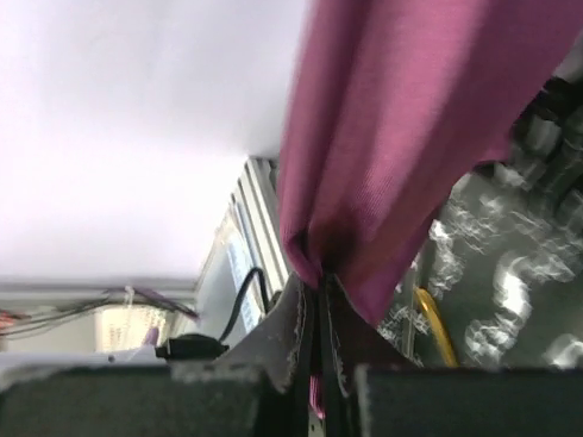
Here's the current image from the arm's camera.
Q: How far is the cloth at pixel (437, 85) from the surface at (105, 276)?
A: 72.5 centimeters.
Q: What's the distance from my viewpoint to the cloth at pixel (437, 85)?
A: 12.5 centimeters.
Q: Looking at this photo, what's the depth of the surface at (393, 58)?
A: 12.7 centimeters.
